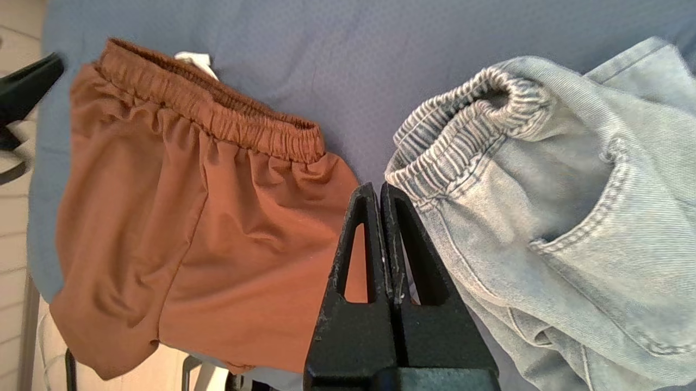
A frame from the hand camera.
1. What is the direct line distance between the spot at 44,358 and the spot at 262,82? In cm, please.
156.7 centimetres
2. Would you say the spot at 44,358 lies more than 80 centimetres from where the camera is?
Yes
3. the depth at the spot at 199,336? In cm, please.
40.8 centimetres
4. Farther one, the spot at 149,46 or the spot at 486,36?
The spot at 149,46
5. In the actual world, the spot at 199,336 is how far from the spot at 125,345? In cm, please.
11.9 centimetres
6. In this photo, does the spot at 267,81 lie less than 63 centimetres from the point the shot was taken from?
Yes
7. So how far away from us is the spot at 262,82 in this picture? In cm, please.
41.1 centimetres
